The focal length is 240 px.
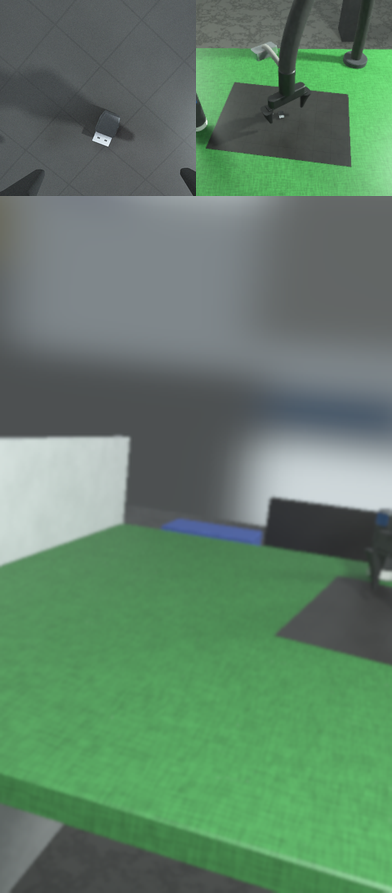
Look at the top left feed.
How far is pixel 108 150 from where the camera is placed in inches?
7.93

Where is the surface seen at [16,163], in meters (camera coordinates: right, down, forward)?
(-0.069, 0.055, 0.203)

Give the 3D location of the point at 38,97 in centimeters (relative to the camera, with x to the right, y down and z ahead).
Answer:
(-4.8, 0.0, 19.3)

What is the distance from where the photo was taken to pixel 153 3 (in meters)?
0.18

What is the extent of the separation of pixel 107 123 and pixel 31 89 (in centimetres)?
6.7

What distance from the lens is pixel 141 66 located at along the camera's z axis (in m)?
0.19

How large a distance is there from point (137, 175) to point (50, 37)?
13.6cm

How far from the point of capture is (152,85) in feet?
0.63

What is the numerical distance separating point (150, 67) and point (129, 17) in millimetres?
42

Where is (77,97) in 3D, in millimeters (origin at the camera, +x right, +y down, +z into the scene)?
(-17, 0, 193)

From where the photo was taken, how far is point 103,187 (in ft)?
0.68

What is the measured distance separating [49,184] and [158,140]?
0.334 ft

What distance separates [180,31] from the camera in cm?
18.5

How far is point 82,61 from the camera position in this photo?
188mm

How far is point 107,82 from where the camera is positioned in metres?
0.19

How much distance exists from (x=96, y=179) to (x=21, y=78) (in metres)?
0.10

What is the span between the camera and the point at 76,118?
196 millimetres
